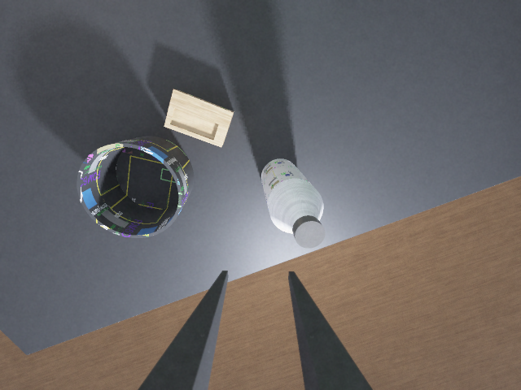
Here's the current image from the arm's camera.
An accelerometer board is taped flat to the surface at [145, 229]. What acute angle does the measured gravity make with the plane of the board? 0 deg.
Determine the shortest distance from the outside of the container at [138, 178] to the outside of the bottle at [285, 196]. 0.115m.
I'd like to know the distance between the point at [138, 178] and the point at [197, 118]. 0.153m.
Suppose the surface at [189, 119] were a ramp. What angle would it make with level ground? 1 deg.
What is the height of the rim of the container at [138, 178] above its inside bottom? 0.092m.
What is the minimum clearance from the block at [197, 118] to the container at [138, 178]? 0.025m.
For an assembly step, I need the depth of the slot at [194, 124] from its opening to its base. 0.006m.
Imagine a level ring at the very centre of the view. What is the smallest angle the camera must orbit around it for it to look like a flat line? 70 deg.
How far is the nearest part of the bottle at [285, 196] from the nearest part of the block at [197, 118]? 0.080m.
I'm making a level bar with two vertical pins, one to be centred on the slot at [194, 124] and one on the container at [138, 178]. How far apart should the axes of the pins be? 0.120m.
